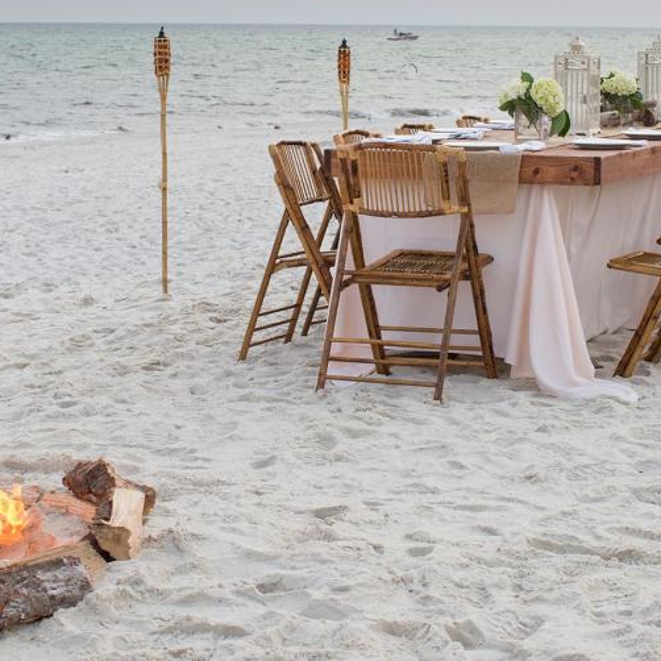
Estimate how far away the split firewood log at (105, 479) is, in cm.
336.3
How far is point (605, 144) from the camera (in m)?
5.031
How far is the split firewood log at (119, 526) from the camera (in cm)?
314.5
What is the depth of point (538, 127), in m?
5.242
